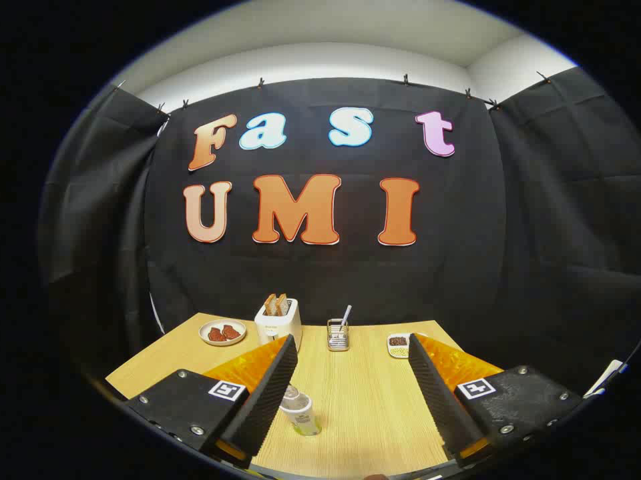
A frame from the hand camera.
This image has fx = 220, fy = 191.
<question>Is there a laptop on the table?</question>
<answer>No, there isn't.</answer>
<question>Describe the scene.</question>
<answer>A two-fingered gripper with orange parts and printed markers reaches over a light wooden table. On the table are a toaster holding bread, a plate with reddish-brown items, a small metal rack, a small white dish and a white container. Behind it, a black curtain carries large colourful letters reading "Fast UMI".</answer>
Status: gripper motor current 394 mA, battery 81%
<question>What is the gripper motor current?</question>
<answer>394 mA</answer>
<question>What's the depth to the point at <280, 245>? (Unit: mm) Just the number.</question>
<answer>837</answer>
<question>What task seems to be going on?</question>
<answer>Possibly preparing breakfast</answer>
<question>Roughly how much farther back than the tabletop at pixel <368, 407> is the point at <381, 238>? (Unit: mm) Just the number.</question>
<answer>446</answer>
